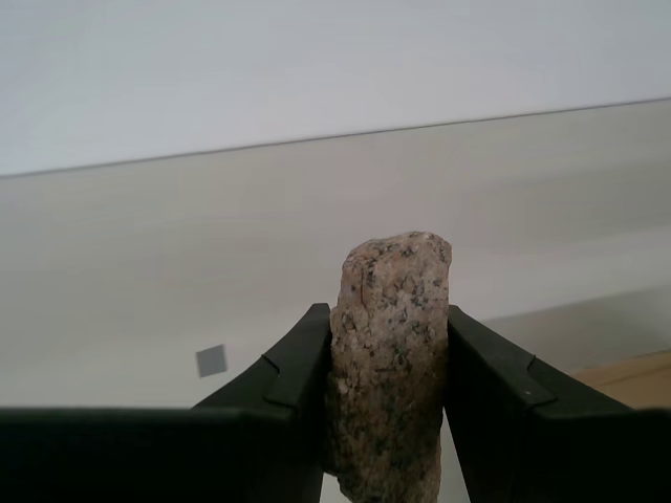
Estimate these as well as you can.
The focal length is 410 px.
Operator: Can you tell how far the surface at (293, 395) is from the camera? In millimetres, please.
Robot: 61 mm
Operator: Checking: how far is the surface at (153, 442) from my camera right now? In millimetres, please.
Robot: 35 mm
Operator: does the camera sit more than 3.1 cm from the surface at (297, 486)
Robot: Yep
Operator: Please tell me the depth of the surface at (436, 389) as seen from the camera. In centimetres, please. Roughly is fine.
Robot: 9 cm
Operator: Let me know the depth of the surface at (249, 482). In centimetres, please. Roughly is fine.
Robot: 4 cm
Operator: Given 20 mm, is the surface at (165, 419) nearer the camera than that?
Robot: Nope
